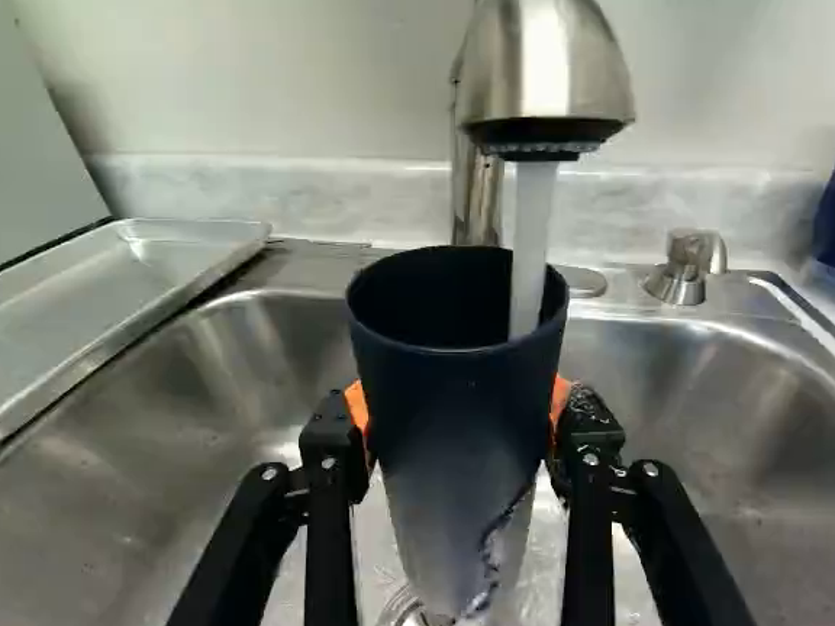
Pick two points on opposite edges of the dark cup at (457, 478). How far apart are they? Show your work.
True size ≈ 17.9 cm
Edge pixels: (457, 248), (457, 618)
Apparent size = 618 − 248 = 370 px
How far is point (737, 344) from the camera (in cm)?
28.6
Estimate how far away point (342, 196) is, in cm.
42.0
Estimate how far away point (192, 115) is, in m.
0.415
